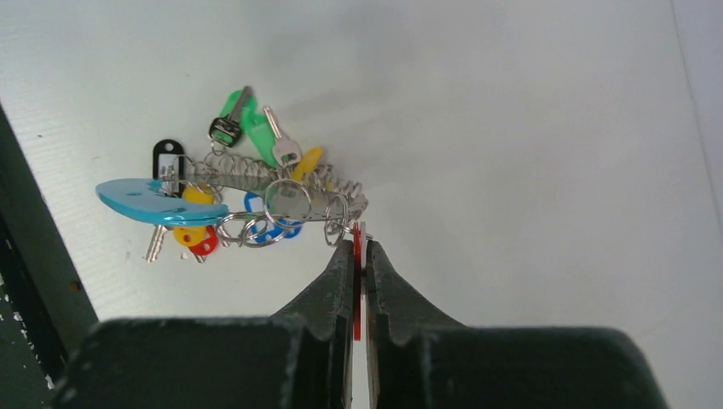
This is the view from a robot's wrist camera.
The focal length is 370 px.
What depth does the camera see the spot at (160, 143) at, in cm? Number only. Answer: 28.0
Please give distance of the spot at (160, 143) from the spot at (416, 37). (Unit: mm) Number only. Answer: 245
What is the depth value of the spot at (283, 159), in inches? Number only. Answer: 12.1
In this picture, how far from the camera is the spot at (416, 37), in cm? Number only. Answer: 34.9
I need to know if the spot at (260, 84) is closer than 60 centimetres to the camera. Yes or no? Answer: Yes.
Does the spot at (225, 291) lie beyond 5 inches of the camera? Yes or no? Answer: Yes.
